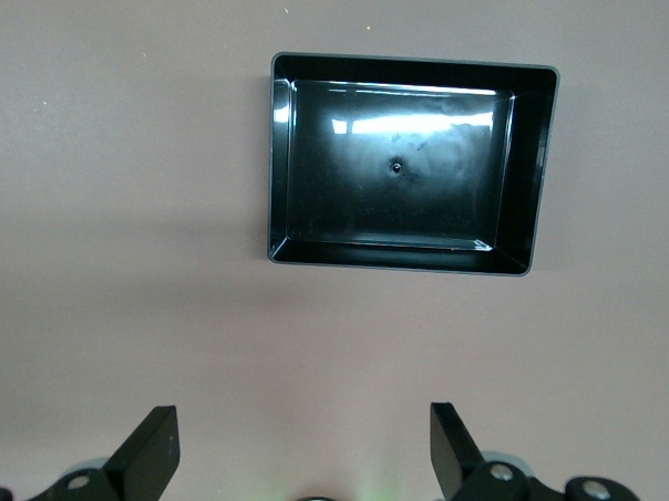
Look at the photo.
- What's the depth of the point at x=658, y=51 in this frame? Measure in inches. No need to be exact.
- It's about 22 in away.
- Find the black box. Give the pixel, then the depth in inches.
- x=529, y=166, 21 in
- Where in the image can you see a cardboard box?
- I don't see the cardboard box anywhere in the frame.
